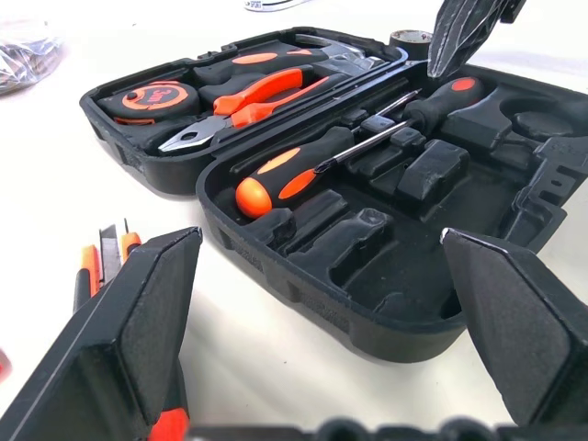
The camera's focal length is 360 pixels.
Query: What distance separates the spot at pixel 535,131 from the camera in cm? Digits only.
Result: 23
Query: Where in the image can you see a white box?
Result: not visible
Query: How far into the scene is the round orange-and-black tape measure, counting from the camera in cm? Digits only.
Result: 26
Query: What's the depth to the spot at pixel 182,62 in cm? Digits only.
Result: 31
